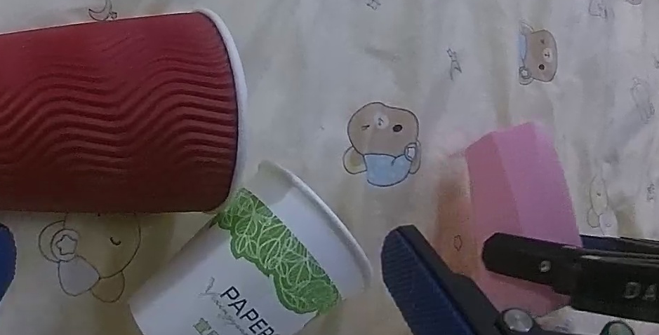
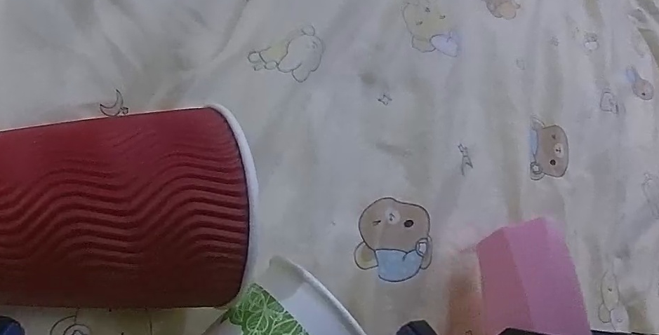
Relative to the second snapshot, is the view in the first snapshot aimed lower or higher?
lower
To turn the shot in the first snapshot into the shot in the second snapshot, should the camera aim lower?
no
